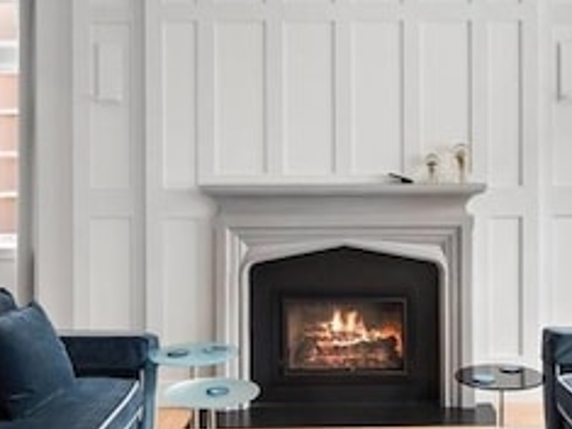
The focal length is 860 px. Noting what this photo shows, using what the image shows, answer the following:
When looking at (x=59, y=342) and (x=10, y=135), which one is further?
(x=10, y=135)

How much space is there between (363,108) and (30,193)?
2.12 meters

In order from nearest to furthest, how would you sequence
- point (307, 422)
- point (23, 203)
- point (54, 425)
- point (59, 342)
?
point (54, 425) < point (59, 342) < point (307, 422) < point (23, 203)

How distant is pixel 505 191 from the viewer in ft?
16.3

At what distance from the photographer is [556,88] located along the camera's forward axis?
4.98 metres

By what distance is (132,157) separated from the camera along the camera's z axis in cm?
518

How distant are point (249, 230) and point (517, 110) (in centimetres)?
171

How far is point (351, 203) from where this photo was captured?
15.9 ft

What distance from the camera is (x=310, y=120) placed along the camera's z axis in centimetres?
503

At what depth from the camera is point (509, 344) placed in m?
4.95

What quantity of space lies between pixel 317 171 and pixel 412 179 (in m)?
0.56

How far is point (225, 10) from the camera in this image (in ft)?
16.6

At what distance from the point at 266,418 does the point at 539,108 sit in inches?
92.5

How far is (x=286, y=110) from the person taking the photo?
5.04 m

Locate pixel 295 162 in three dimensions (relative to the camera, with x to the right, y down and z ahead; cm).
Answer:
(7, -31, 504)

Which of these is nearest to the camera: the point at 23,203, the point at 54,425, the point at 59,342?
the point at 54,425

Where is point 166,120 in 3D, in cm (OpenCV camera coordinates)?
(-68, -54, 509)

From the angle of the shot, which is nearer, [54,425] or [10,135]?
[54,425]

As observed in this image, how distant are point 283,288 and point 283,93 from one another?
1134 mm

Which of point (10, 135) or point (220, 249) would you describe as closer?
point (220, 249)

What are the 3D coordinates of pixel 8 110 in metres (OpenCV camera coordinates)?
(-1.82, -0.69, 5.90)

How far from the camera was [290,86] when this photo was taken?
5.04m

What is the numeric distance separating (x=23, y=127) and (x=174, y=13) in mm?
1175
